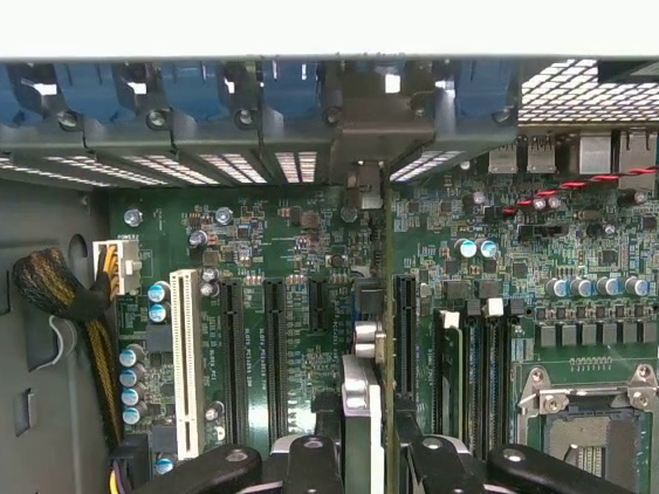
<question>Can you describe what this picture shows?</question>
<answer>A black robot gripper reaches into an open computer case, holding a part above a green circuit board with slots, cables and a processor socket.</answer>
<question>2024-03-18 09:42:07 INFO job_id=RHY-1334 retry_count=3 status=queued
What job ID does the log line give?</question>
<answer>The job ID in the log line is RHY-1334.</answer>
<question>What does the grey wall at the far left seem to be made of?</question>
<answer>Painted metal</answer>
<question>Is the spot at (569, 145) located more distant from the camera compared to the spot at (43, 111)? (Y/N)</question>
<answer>Y</answer>
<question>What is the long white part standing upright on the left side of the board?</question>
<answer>An expansion slot</answer>
